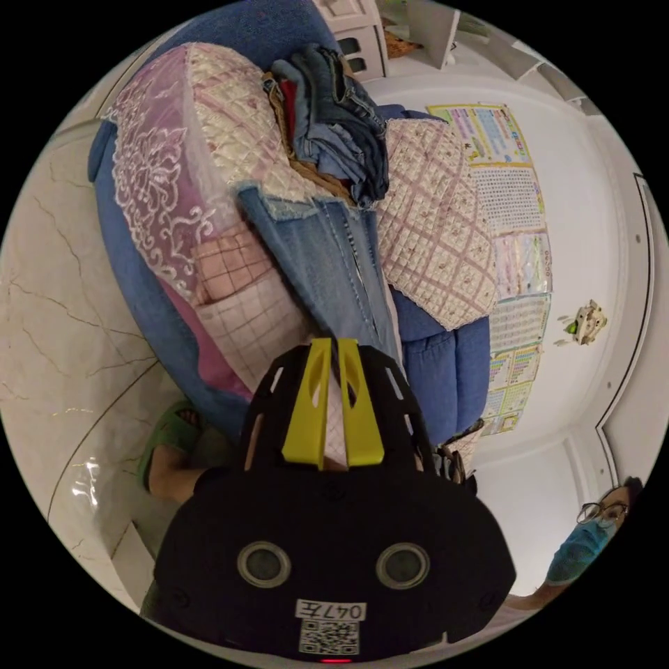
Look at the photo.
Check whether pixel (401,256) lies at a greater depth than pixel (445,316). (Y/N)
N

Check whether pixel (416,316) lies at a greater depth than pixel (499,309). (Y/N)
N

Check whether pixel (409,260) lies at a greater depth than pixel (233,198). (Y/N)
Y

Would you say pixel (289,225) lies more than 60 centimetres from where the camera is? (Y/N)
N

